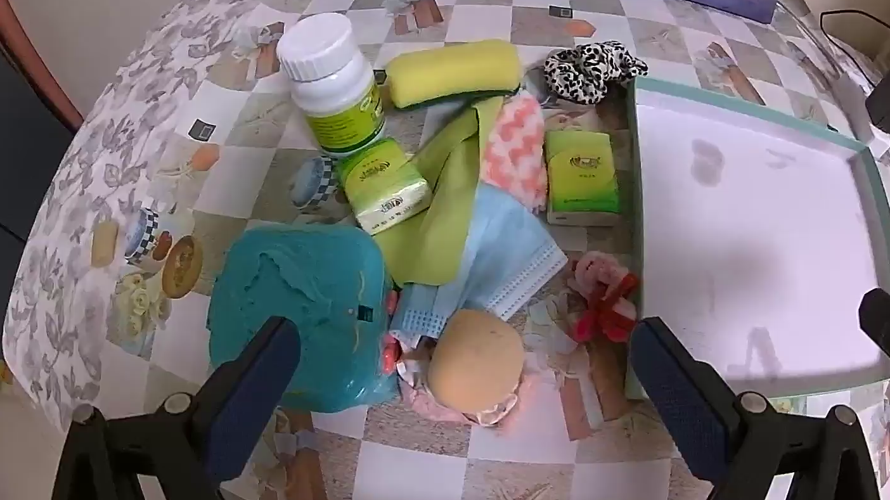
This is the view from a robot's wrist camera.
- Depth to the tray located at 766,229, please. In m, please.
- That's 0.232 m.
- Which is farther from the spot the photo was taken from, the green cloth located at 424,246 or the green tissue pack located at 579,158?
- It's the green tissue pack.
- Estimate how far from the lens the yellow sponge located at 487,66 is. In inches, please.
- It's about 10.3 in away.
